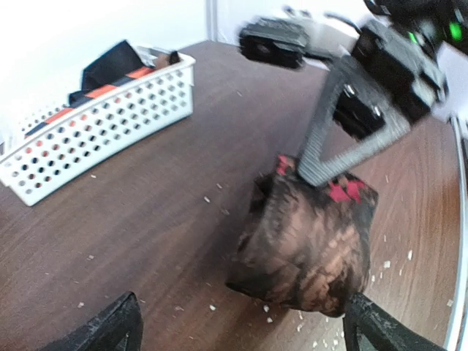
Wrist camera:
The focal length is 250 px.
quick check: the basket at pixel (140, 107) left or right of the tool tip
left
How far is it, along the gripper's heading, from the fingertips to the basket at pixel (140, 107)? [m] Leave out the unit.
0.232
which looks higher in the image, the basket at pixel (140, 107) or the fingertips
the basket at pixel (140, 107)
